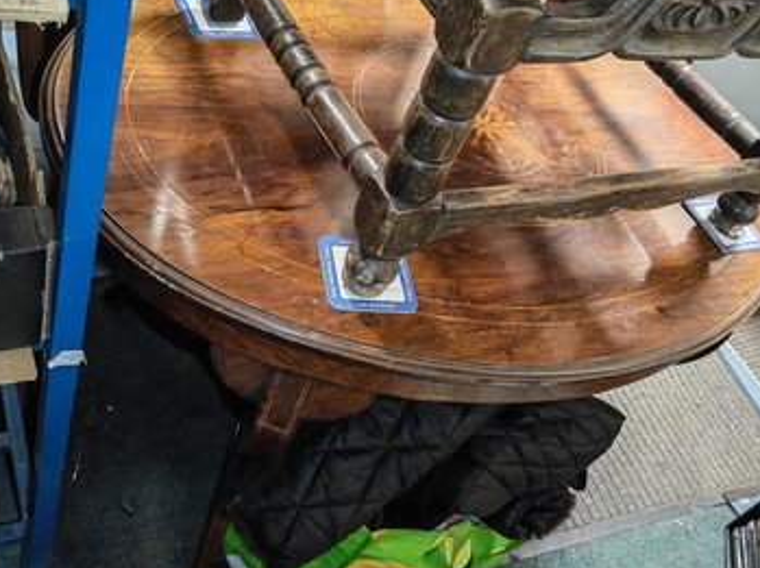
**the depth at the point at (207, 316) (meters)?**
1.4 metres

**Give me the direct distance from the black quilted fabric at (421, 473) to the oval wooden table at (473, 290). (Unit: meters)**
0.3 metres

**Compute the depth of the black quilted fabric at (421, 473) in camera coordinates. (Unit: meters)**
1.7 metres

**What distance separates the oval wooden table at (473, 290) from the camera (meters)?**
1.5 metres

